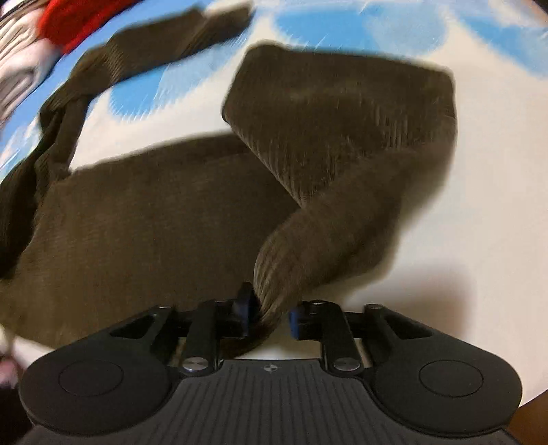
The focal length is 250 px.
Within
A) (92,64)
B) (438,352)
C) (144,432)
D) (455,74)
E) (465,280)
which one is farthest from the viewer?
(92,64)

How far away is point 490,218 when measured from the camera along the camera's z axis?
0.163 metres

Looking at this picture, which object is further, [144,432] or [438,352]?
[438,352]

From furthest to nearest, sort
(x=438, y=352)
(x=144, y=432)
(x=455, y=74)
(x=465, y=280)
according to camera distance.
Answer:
(x=455, y=74), (x=465, y=280), (x=438, y=352), (x=144, y=432)

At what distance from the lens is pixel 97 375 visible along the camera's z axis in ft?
0.147

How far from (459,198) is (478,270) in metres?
0.064

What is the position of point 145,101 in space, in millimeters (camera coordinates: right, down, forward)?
(-179, -182, 298)

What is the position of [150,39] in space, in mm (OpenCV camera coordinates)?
(-194, -306, 291)

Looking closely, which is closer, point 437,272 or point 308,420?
point 308,420

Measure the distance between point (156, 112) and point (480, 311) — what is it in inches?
16.26

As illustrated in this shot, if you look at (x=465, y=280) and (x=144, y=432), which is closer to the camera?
(x=144, y=432)

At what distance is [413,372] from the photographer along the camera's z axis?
50mm

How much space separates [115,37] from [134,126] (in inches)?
7.86

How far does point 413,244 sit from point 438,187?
0.056 metres

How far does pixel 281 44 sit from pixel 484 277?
0.336 m

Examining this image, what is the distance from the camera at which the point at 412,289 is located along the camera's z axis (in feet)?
0.565

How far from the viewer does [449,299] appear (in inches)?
6.37

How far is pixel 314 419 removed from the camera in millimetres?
40

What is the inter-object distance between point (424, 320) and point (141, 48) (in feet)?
1.651

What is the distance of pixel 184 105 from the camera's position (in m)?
0.273

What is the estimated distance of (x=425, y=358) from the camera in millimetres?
54

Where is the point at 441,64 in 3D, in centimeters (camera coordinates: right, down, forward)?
(19.9, -19.6, 20.4)

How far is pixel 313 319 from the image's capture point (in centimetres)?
8.9
